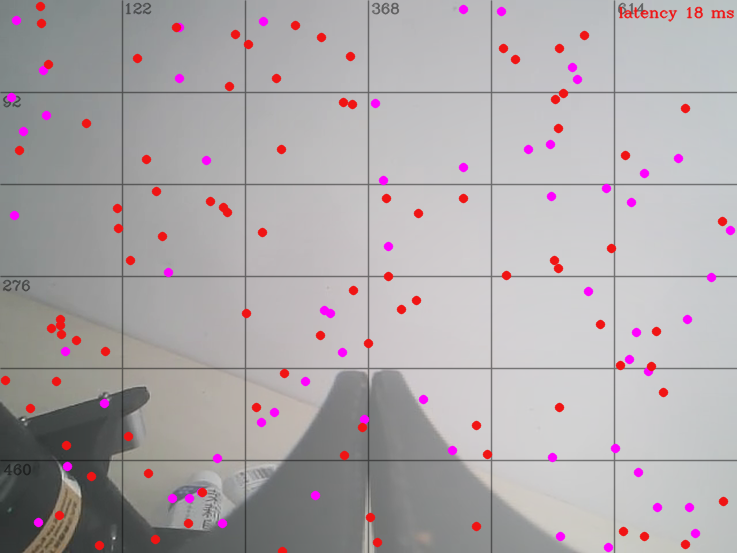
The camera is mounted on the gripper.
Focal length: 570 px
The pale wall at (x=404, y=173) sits 68.7 cm from the camera.
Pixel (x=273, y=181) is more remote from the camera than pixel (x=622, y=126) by 11.0 cm.
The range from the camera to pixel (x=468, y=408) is 72.4 cm.
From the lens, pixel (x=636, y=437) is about 68.0 cm away.
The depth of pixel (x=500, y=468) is 73.0 cm.
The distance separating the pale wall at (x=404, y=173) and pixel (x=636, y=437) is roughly 41.8 cm.
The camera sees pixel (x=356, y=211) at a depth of 71.1 cm.
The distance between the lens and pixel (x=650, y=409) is 67.1 cm.
